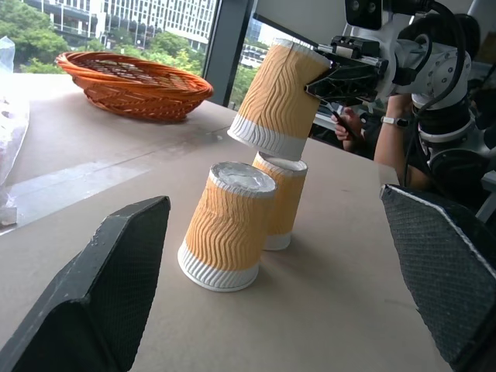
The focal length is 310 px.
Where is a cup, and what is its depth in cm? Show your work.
Pixel: (221, 249)
Endpoints: (207, 288), (254, 168)
Span in pixels = √((254 − 207)² + (288 − 168)²) = 129 px
True span ≈ 10.3 cm
Depth = focal length × true span ÷ span in pixels = 310 × 10.3 ÷ 129 = 24.8 cm
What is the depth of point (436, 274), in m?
0.072
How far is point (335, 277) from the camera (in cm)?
29.0
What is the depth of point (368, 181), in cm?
60.7
